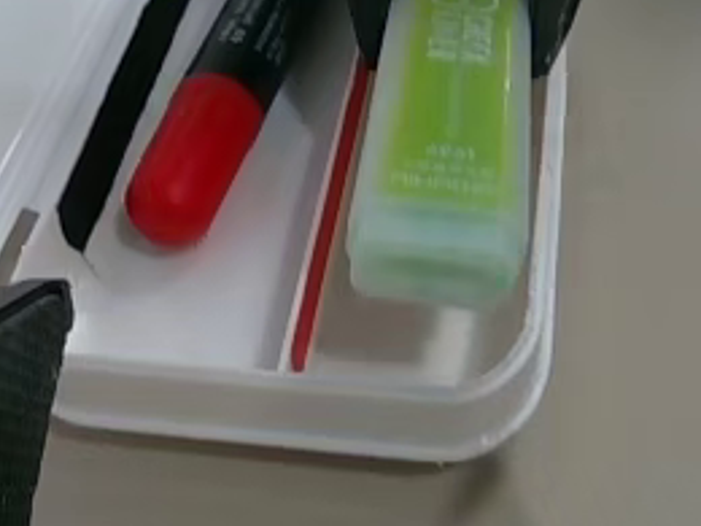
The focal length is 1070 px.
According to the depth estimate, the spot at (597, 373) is 7.1 inches from the camera.
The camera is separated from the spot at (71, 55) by 8.5 inches.
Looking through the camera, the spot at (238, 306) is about 7.8 inches away.
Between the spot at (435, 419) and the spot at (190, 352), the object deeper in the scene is the spot at (190, 352).
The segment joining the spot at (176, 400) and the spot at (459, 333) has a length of 2.0 inches.
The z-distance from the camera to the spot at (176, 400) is 6.7 inches.
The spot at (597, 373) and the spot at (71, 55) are 4.8 inches apart.
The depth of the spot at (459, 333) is 7.3 inches.
